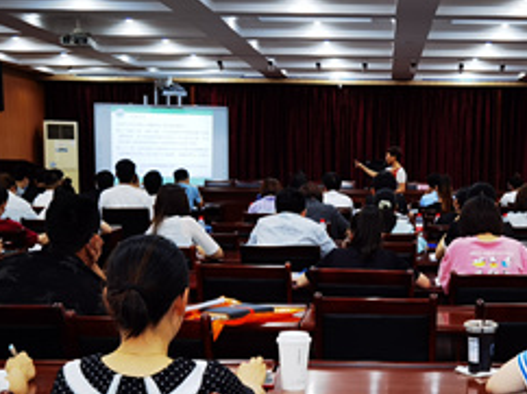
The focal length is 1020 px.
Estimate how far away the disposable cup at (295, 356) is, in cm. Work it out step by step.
Edges: (293, 329), (293, 390)
Real size ~ 16.3 cm
Size in pixels = 390 - 329 = 61 px
Distance = focal length * real size / size in pixels = 1020 * 16.3 / 61 = 272.6 cm
